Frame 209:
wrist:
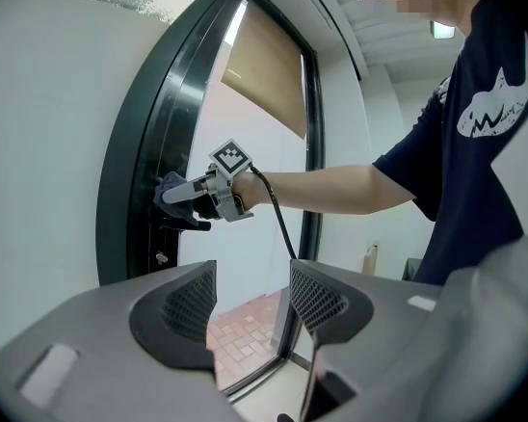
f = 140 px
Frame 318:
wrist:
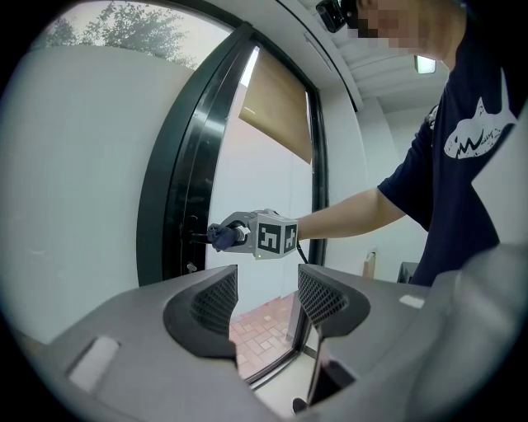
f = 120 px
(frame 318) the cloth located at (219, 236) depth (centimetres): 27.9
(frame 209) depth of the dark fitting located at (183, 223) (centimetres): 30.2
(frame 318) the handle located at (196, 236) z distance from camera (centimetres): 30.5
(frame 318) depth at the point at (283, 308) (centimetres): 70.7
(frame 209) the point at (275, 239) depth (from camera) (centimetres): 65.4
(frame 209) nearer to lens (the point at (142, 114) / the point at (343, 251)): point at (142, 114)
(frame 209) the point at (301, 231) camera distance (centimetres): 82.3
